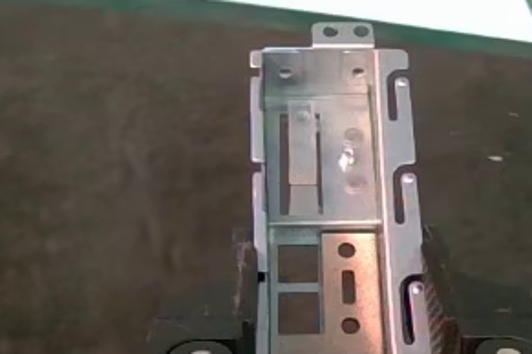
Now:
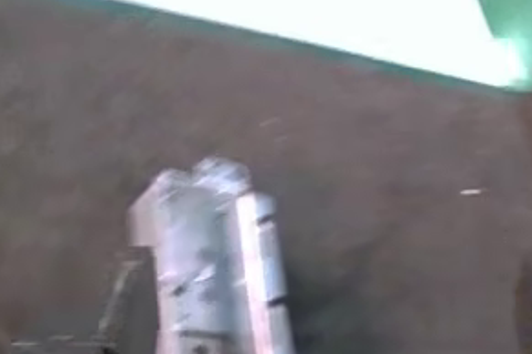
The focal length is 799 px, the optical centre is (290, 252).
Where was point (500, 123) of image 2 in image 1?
[525, 82]
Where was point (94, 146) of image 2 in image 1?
[92, 145]
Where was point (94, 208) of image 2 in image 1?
[94, 209]
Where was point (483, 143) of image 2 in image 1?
[509, 105]
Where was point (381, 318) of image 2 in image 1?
hidden
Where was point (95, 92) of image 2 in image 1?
[91, 88]
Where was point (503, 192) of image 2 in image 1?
out of view
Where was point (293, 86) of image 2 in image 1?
hidden
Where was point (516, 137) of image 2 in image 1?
out of view
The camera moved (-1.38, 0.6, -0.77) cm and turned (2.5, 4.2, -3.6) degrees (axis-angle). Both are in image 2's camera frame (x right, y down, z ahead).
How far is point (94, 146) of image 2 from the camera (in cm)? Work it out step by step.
Same point in image 1: (92, 145)
Lens distortion: small
Without the rotation = (92, 145) rotated by (-2.5, -4.2, 3.6) degrees = (36, 164)
Parallax in x = 36 - 94 = -58 px
Pixels from centre = 36 - 290 = -254 px
Depth = (focal length · move right - pixels from centre · move ahead) / parallax = (799 · (-1.38) - (-254) · (-0.77)) / (-58) = (-1102.62 - 195.58) / (-58) = -1298.2 / (-58) = 22.4 cm
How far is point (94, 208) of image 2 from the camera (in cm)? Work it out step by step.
Same point in image 1: (94, 209)
Lens distortion: small
Without the rotation = (94, 209) rotated by (-2.5, -4.2, 3.6) degrees = (33, 229)
Parallax in x = 33 - 94 = -61 px
Pixels from centre = 33 - 290 = -257 px
Depth = (focal length · move right - pixels from centre · move ahead) / parallax = (799 · (-1.38) - (-257) · (-0.77)) / (-61) = (-1102.62 - 197.89) / (-61) = -1300.51 / (-61) = 21.3 cm
